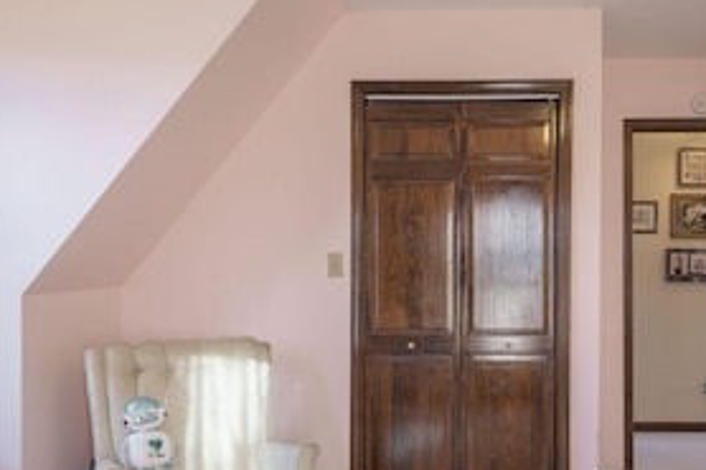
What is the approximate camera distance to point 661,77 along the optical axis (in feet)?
14.2

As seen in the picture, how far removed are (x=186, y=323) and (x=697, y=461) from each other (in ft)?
11.5

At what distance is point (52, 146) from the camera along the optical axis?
3100mm

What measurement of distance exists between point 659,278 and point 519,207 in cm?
302

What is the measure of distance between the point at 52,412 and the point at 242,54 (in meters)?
1.70

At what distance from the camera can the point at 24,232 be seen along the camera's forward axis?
306 cm

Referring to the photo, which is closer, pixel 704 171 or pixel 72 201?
pixel 72 201

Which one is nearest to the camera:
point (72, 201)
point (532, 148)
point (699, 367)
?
point (72, 201)

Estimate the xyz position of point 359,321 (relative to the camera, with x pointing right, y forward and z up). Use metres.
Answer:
(0.05, 3.69, -0.44)

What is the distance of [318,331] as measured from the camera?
3750mm

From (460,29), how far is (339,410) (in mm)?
2016

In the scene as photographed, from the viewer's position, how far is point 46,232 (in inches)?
120

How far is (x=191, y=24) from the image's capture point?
311 cm

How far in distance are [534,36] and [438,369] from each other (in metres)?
1.73

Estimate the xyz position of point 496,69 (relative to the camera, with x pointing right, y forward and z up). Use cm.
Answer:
(74, 373, 82)

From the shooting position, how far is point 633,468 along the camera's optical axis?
433 centimetres

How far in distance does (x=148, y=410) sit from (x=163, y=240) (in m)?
1.14

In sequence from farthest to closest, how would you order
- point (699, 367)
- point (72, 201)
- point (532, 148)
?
point (699, 367), point (532, 148), point (72, 201)

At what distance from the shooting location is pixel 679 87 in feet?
14.1

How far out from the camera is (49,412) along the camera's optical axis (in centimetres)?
317

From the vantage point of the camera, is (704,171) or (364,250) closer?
(364,250)

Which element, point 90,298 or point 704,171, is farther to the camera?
point 704,171

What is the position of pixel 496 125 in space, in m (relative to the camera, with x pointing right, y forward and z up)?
(0.73, 3.67, 0.53)
